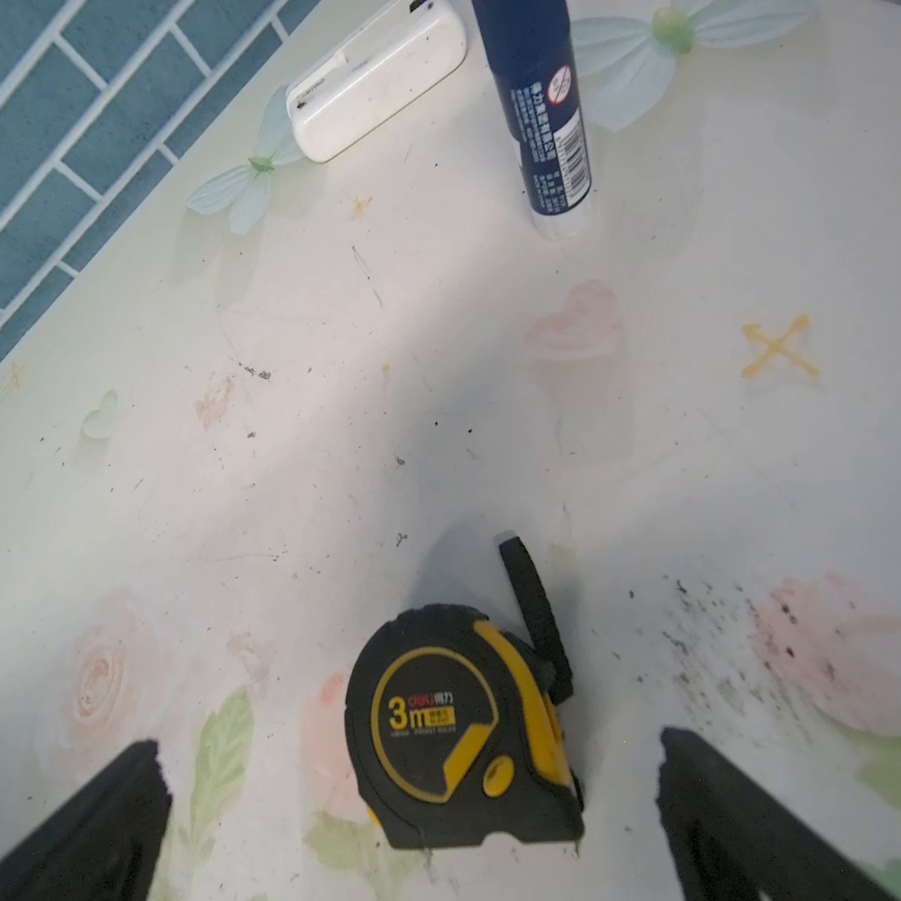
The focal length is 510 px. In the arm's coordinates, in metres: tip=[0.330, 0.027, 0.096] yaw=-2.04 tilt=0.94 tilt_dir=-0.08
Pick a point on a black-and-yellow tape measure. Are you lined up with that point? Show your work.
Black-and-yellow tape measure: pixel (450, 724)
Going straight down, the gripper lands at: (493, 733)
Offset right in the image ~ -0.012 m
Offset up in the image ~ 0.002 m
Image right, in the arm's axes = (cos(yaw), sin(yaw)) = (cos(-2.04), sin(-2.04)) = (-0.452, -0.892)
Image up, in the arm's axes = (-sin(yaw), cos(yaw)) = (0.892, -0.452)
Move = offset right * image right + offset up * image up = -0.012 * (-0.452, -0.892) + 0.002 * (0.892, -0.452) = (0.007, 0.010) m
New position = tip + move = (0.330, 0.027) + (0.007, 0.010) = (0.337, 0.037) m
Distance to move = sqrt(0.007**2 + 0.010**2) = 0.012 m
Lined up (within 0.02 m)? 0.012 < 0.02, so yes
